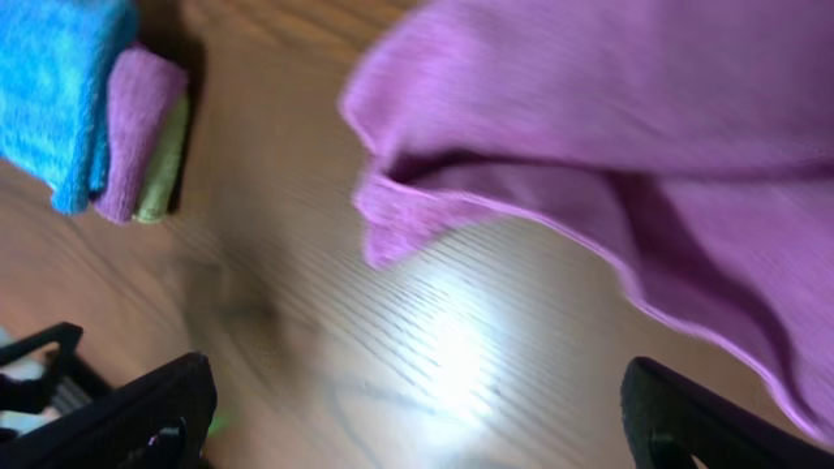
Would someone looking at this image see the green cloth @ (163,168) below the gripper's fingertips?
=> No.
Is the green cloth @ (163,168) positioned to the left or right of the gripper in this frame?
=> From what I can see, left.
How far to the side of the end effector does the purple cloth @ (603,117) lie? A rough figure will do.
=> Just about 8cm right.
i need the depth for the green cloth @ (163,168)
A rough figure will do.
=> It's roughly 33cm from the lens.
